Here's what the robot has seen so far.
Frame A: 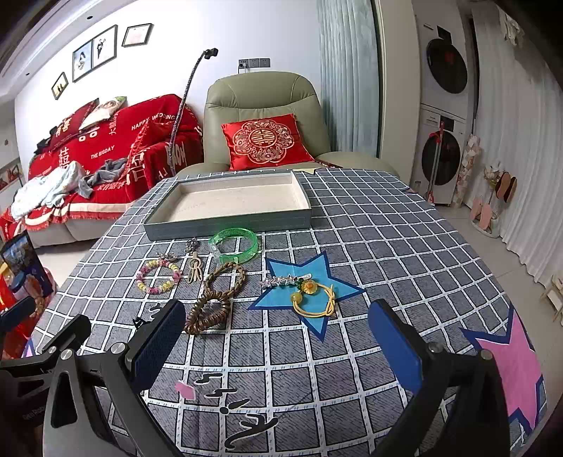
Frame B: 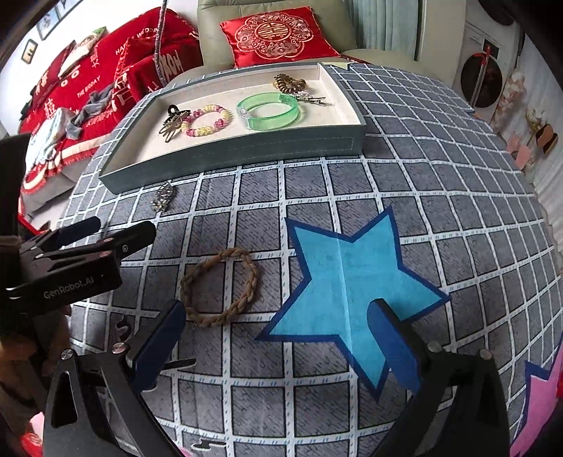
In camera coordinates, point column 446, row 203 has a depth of 15.1 centimetres.
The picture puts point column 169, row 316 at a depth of 8.8 centimetres.
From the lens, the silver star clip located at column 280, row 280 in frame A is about 25.4 centimetres away.
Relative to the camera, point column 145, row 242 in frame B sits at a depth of 14.1 centimetres.
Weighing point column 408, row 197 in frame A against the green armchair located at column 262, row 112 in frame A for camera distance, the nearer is point column 408, row 197 in frame A.
